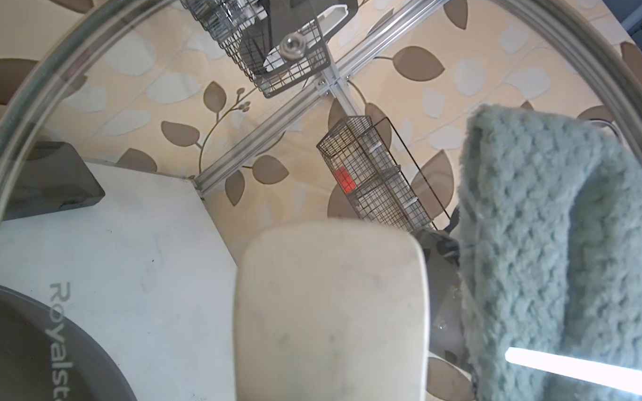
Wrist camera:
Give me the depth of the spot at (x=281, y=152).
32.1 inches
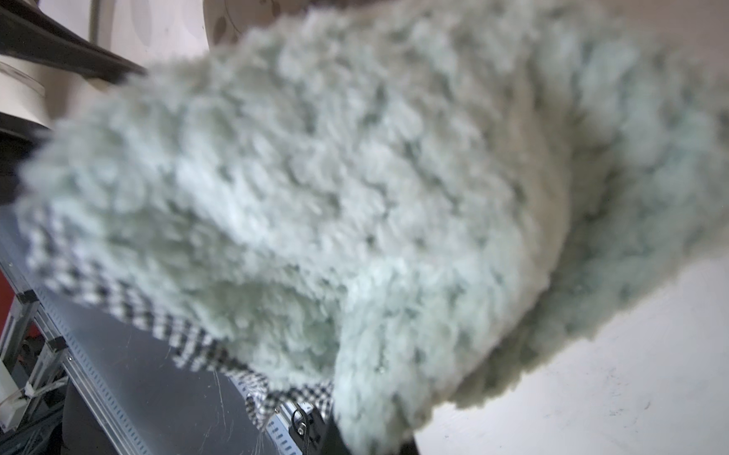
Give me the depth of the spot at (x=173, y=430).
21.6 inches
